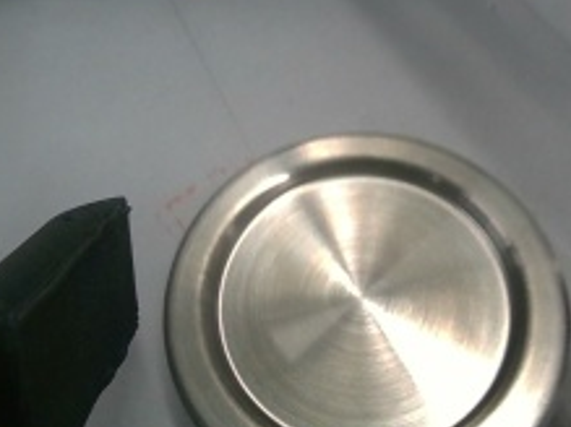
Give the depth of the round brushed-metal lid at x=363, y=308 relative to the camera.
4.0 inches
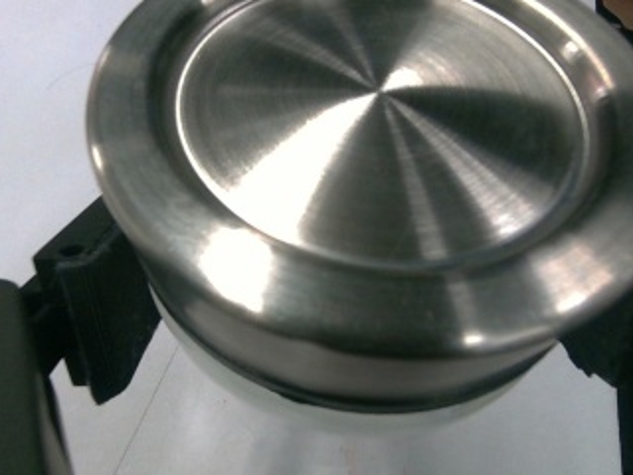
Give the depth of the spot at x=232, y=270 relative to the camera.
2.2 inches
